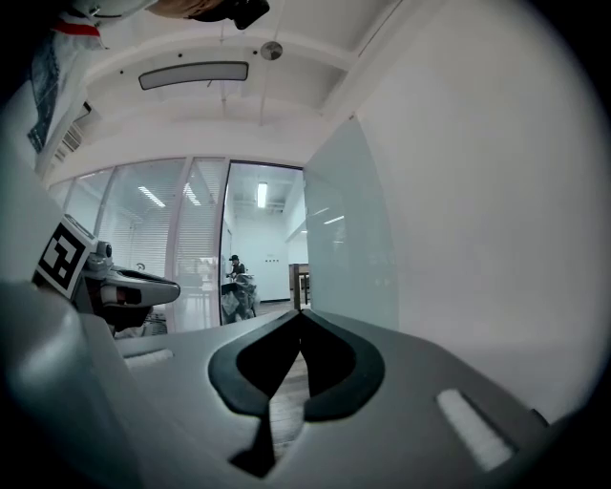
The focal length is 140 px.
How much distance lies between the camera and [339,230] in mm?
1002

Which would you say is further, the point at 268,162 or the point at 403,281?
the point at 268,162

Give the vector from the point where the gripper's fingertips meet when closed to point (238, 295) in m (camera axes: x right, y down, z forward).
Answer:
(-0.962, 0.816, 1.865)

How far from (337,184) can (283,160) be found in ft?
2.501

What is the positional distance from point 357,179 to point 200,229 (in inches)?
50.28

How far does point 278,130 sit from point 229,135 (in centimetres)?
58.5

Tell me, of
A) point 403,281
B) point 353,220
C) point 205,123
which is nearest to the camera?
point 403,281

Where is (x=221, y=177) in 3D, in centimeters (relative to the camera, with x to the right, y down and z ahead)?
(-77.9, -58.7, 122.4)

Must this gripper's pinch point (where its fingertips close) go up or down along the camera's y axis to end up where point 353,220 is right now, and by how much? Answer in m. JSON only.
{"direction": "up", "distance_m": 0.168}

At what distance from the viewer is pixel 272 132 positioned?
1480 mm

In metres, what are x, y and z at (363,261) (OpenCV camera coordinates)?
(0.362, 0.139, 0.814)

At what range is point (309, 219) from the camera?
1.361 m

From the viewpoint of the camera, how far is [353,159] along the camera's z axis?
2.912ft

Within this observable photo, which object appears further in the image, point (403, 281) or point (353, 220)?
point (353, 220)

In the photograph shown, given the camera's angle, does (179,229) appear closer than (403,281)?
No

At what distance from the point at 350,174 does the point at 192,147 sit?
158.3cm

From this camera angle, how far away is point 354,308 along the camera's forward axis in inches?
32.95

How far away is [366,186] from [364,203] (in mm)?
107

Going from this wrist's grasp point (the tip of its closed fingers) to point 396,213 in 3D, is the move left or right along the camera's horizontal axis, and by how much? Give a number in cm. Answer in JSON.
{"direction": "right", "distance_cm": 47.8}

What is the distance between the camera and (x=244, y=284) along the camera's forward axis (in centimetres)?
208.5

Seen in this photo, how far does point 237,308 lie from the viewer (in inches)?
75.64

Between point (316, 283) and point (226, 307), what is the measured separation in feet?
4.909

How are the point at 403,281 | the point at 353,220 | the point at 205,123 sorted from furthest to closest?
the point at 205,123
the point at 353,220
the point at 403,281

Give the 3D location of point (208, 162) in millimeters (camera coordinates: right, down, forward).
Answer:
(-947, -756, 1200)

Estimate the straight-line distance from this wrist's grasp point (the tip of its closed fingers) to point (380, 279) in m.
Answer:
0.757

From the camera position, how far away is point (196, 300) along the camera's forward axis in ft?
3.106

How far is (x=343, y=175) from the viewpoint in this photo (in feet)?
3.215
